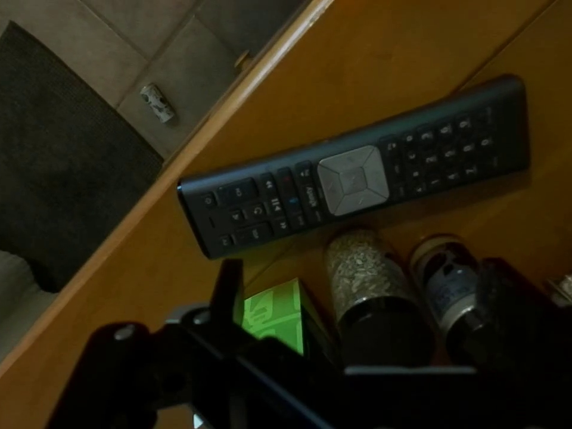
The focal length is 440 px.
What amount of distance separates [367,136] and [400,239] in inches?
3.29

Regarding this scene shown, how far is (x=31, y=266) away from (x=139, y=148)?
534 mm

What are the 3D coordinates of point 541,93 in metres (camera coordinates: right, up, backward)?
(0.140, 0.067, -0.242)

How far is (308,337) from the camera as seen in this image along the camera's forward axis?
0.779ft

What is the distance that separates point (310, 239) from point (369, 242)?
4.0 cm

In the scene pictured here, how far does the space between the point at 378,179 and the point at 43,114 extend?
3.935 ft

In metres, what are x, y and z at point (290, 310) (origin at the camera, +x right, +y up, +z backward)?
(0.002, -0.056, -0.255)

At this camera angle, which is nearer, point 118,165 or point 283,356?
point 283,356

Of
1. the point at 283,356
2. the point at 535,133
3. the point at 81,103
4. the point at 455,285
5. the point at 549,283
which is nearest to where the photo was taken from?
the point at 283,356

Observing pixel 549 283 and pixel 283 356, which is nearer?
pixel 283 356

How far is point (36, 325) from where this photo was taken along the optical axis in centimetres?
31.4

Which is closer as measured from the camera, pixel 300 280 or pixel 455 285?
pixel 455 285

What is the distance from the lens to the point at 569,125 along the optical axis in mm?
250

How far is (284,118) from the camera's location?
0.809ft

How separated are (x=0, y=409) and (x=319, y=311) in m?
0.262

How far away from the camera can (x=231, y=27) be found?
1.090 meters

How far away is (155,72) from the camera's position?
1135mm

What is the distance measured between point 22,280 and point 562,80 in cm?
135.7

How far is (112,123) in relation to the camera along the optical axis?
46.46 inches

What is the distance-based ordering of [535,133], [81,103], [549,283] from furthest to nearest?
[81,103]
[549,283]
[535,133]

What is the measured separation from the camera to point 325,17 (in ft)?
0.738

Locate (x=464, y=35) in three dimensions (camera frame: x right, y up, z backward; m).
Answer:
(0.093, 0.093, -0.229)

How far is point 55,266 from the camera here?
1350 mm
